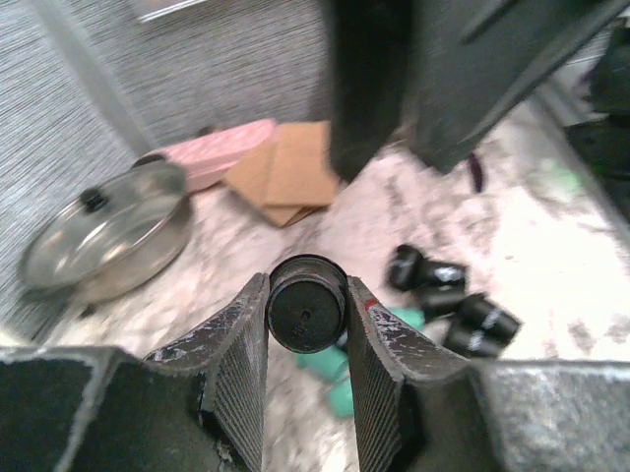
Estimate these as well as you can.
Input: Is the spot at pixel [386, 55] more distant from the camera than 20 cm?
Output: No.
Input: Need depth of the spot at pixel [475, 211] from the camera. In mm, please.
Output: Roughly 443 mm.
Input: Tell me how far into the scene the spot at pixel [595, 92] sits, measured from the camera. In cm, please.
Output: Roughly 35.4 cm.
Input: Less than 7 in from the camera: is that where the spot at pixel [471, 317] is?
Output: No.
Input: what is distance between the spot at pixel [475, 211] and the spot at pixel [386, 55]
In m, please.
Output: Roughly 0.370 m.
